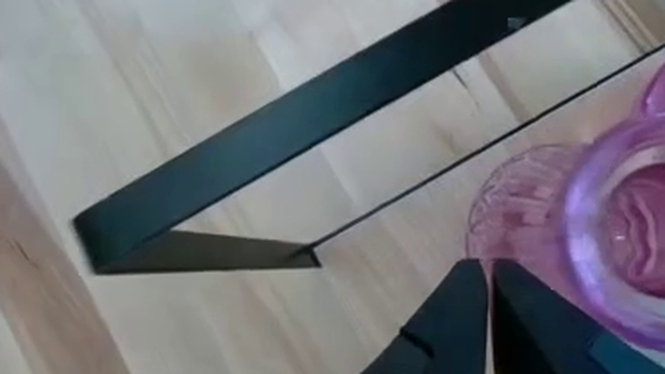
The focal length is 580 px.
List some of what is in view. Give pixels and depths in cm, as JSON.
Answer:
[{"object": "pink flared vase", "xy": [664, 226], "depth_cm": 11.7}]

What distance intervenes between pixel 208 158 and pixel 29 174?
0.837 feet

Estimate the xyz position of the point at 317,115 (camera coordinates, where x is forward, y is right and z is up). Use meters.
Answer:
(0.101, -0.002, 0.012)

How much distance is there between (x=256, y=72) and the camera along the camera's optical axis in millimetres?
300

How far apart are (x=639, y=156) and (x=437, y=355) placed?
7.9 cm

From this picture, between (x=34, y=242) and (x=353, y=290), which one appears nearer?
(x=353, y=290)

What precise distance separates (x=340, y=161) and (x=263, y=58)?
0.067m

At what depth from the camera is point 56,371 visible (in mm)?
308

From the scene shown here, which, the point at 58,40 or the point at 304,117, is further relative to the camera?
the point at 58,40

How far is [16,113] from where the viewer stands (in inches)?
13.00

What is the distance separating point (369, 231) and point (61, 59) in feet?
0.612

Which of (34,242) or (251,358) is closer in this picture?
(251,358)

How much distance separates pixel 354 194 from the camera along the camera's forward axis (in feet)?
0.921

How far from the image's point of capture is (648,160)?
117 millimetres

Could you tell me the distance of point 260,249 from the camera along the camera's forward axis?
18.4 centimetres

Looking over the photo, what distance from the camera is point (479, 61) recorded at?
0.273 meters

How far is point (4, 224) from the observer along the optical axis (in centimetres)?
32.4

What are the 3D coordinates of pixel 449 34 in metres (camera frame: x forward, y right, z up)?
(0.097, 0.020, 0.026)
